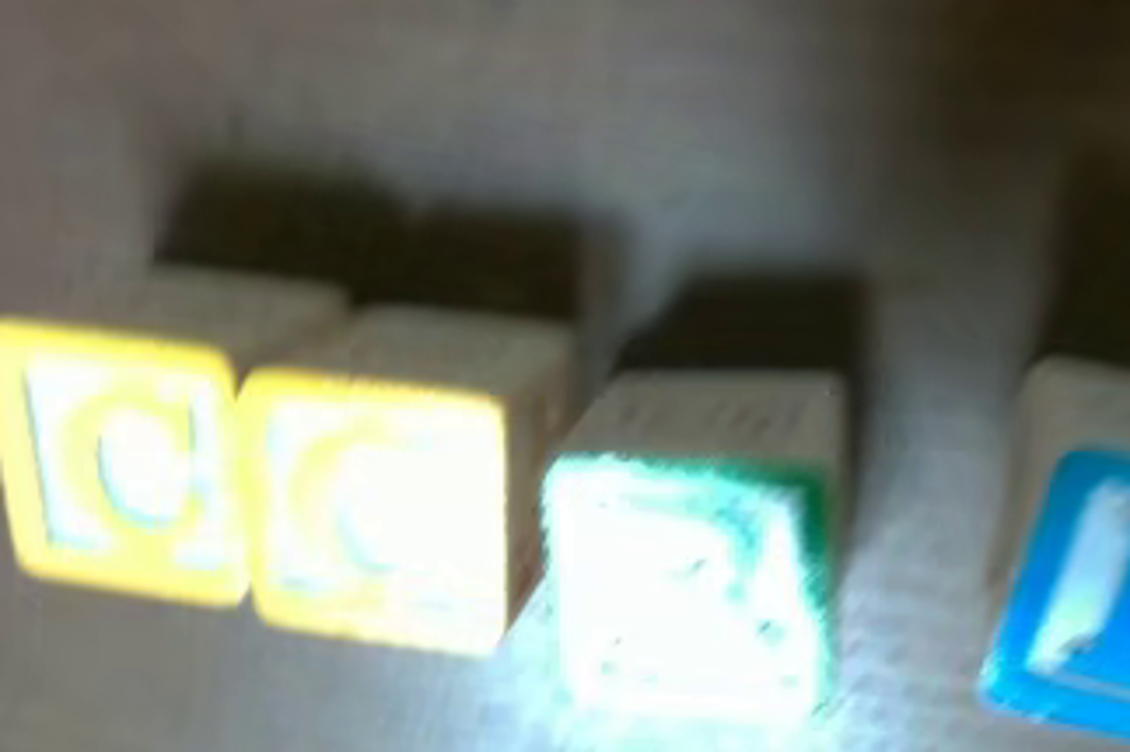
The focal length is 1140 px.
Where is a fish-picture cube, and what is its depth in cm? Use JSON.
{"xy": [407, 421], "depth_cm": 11.7}
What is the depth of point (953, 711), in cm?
15.5
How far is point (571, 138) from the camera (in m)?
0.13
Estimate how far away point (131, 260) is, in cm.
14.8
